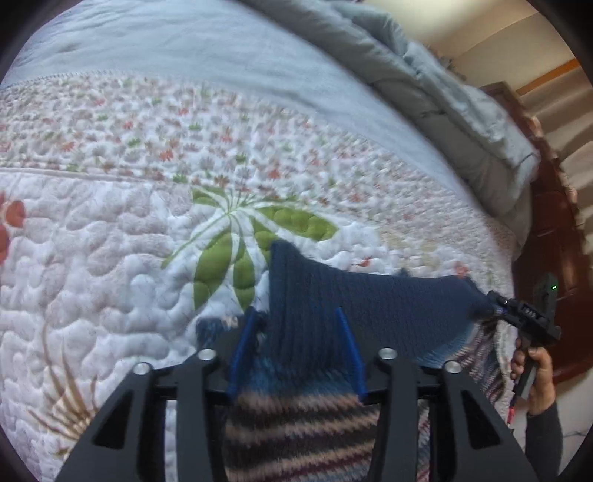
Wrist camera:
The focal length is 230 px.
<question>What's the spatial distance between the navy ribbed hem @ (370, 300) and the floral quilt @ (111, 267) in mm?</question>
<answer>194 mm</answer>
<question>The bunched grey duvet @ (463, 111) is further than the floral quilt @ (111, 267) by how much in mm?</question>
<answer>322 mm</answer>
<question>From where this photo was taken, how far away is the navy ribbed hem @ (370, 300) in mm?</question>
<answer>182 mm</answer>
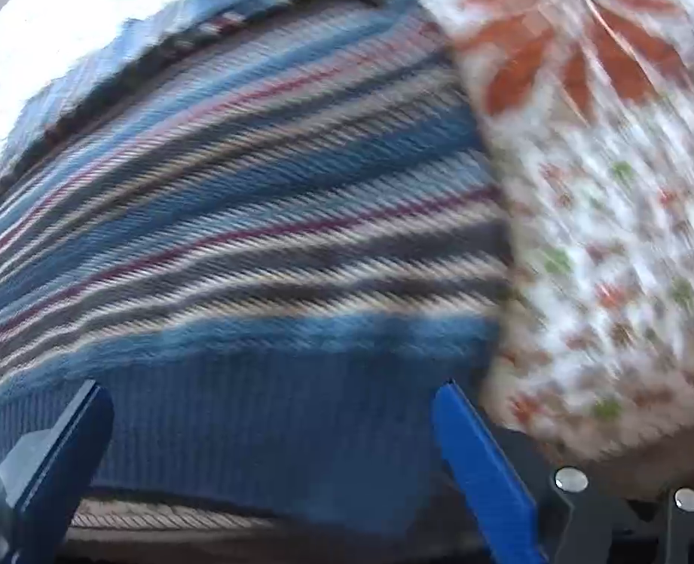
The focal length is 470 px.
<question>What's the spatial distance between the spot at pixel (329, 519) and the spot at pixel (72, 345) in mm?</question>
<answer>200 mm</answer>
<question>The spot at pixel (266, 341) is further than the spot at pixel (329, 519) by how much in mm?</question>
<answer>44 mm</answer>
<question>From where this photo was taken, how far away is the spot at pixel (179, 78) in mm?</question>
<answer>317 mm</answer>
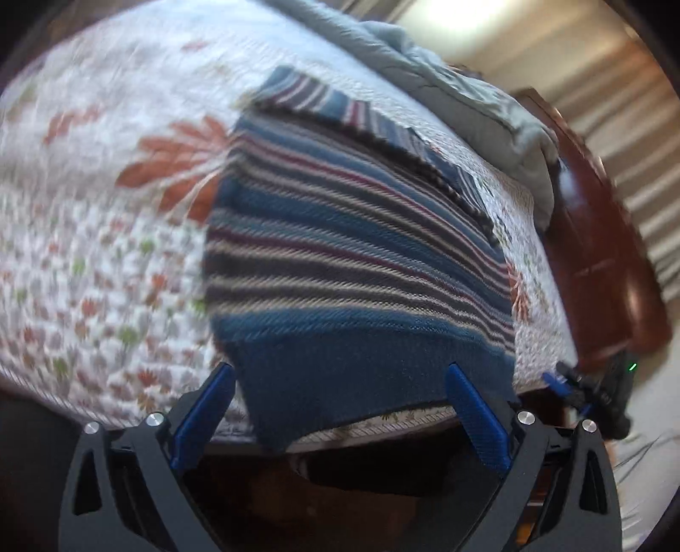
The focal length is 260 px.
<question>What's the spatial distance between the striped knit sweater @ (353, 255) and the spot at pixel (213, 98) in mm?</question>
<answer>270 mm</answer>
<question>The spot at pixel (457, 246) is further than the spot at pixel (391, 353) by how much in mm?</question>
<answer>131 mm</answer>
<question>From where this photo was taken, how far away is the crumpled grey-blue blanket @ (468, 98) in mm?</question>
<answer>696 mm</answer>
